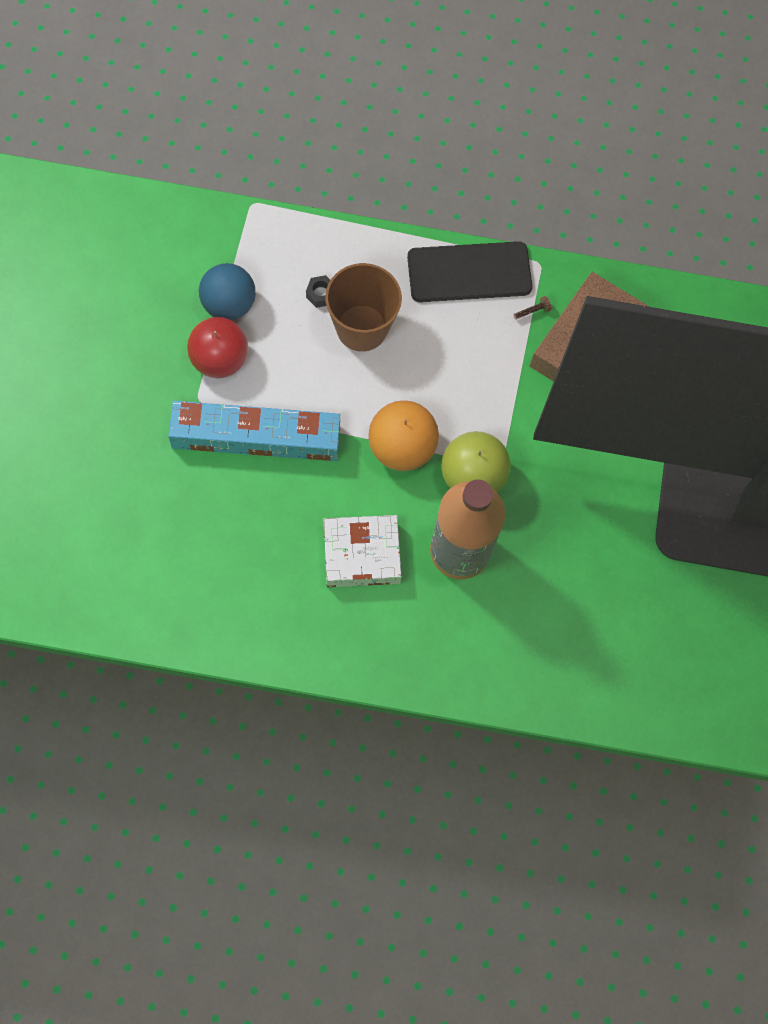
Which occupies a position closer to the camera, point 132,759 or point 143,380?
point 143,380

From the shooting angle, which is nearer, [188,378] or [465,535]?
[465,535]

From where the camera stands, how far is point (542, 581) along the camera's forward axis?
5.322 ft

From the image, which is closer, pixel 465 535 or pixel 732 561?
pixel 465 535

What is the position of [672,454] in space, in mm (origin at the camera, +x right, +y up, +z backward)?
(313, 62, -1552)

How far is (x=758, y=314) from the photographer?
68.38 inches

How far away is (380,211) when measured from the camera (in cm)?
260.3

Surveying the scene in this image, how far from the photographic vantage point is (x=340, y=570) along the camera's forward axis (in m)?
1.586

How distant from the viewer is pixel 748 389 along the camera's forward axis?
1368 millimetres

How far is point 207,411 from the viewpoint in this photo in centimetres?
162.6

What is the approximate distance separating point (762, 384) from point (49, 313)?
839 millimetres

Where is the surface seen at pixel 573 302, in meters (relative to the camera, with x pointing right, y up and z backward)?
(0.224, 0.247, -1.689)

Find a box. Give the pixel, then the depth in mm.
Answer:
(254,430), 1621 mm

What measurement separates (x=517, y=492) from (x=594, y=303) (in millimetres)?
425

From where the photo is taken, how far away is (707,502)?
5.409 feet

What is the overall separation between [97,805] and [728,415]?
50.20 inches

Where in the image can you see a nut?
(313, 286)

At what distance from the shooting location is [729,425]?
1.454 m

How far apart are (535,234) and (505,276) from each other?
908 mm
